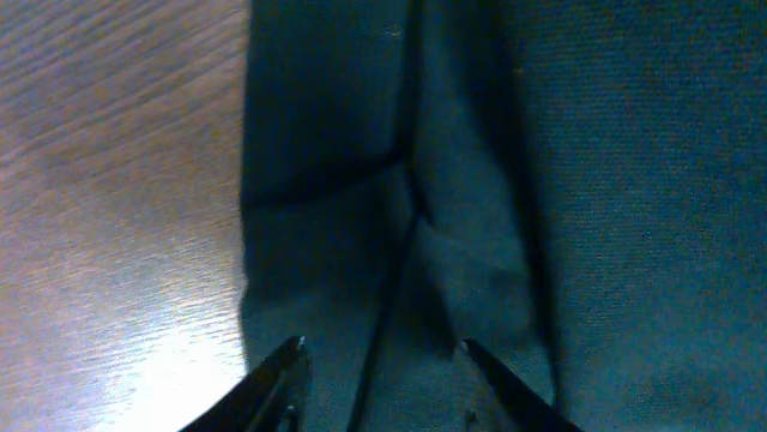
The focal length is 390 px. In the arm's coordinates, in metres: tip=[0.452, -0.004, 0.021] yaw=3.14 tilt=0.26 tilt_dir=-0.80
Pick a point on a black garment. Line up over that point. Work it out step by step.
Black garment: at (640, 73)
Spot straight below the gripper: (390, 322)
Error right in the picture ~ 0.057 m
Error up in the picture ~ 0.067 m
Picture right, in the arm's axes = (cos(yaw), sin(yaw)) = (cos(3.14), sin(3.14)) = (-1.000, 0.002)
Picture up, in the arm's axes = (-sin(yaw), cos(yaw)) = (-0.002, -1.000)
Move = error right * picture right + error up * picture up = 0.057 * (-1.000, 0.002) + 0.067 * (-0.002, -1.000) = (-0.057, -0.067) m
Target = tip + move = (0.452, -0.004) + (-0.057, -0.067) = (0.395, -0.071) m
Length of the move = sqrt((-0.057)**2 + (-0.067)**2) = 0.088 m
Lined up before moving (within 0.02 m)? 0.088 >= 0.02, so no
